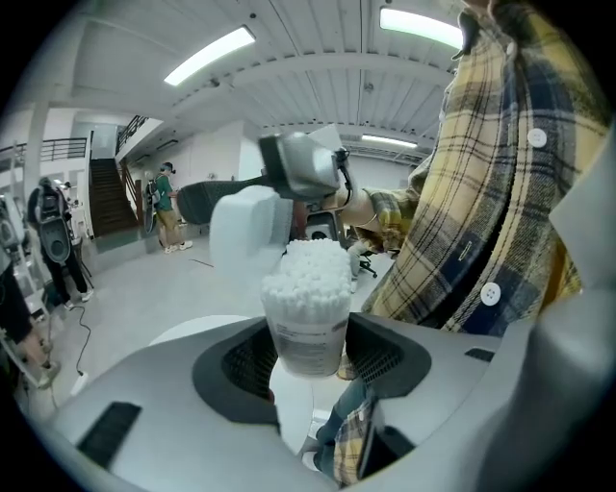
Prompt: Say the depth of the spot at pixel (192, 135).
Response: ~280.8 cm

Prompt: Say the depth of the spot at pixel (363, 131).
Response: ~276.6 cm

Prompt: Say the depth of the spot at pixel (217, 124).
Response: ~258.3 cm

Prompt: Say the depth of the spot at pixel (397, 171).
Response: ~432.4 cm

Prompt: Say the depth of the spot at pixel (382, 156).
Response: ~398.2 cm

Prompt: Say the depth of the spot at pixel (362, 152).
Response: ~408.4 cm

